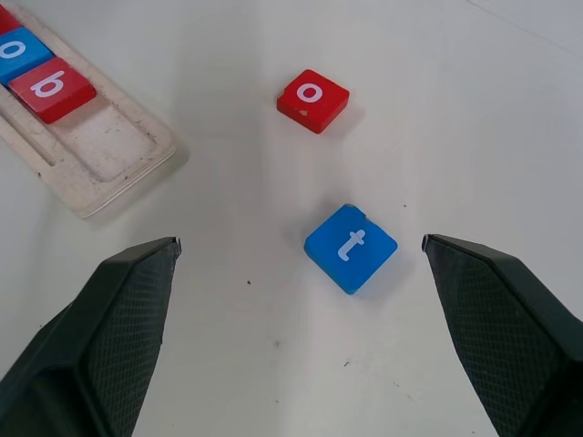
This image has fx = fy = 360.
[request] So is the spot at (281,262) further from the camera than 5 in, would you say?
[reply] Yes
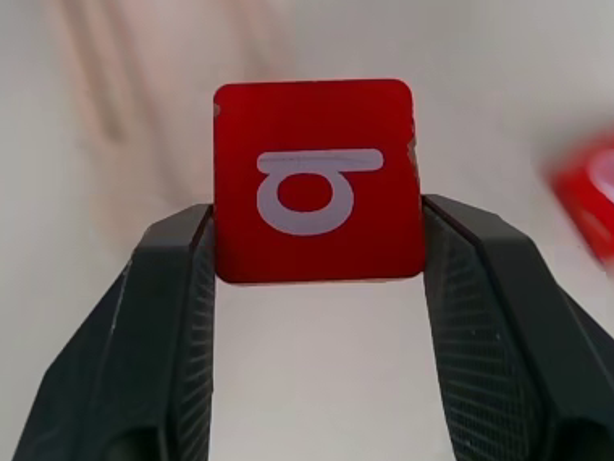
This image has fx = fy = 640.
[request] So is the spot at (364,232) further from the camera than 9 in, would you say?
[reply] No
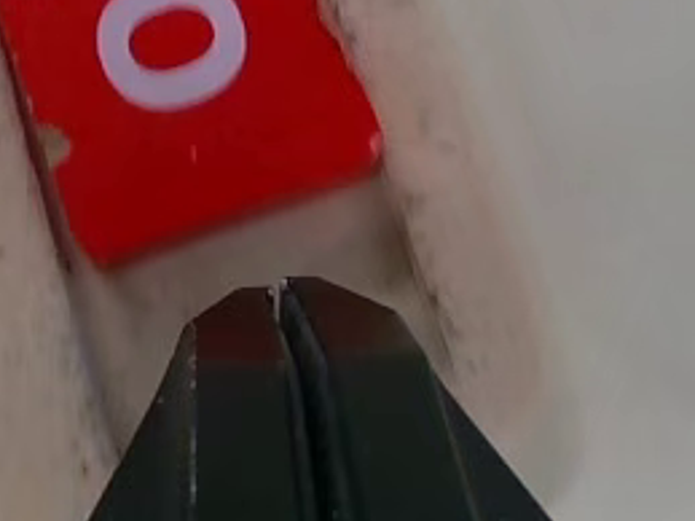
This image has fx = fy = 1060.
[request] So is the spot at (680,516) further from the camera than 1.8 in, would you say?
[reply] Yes
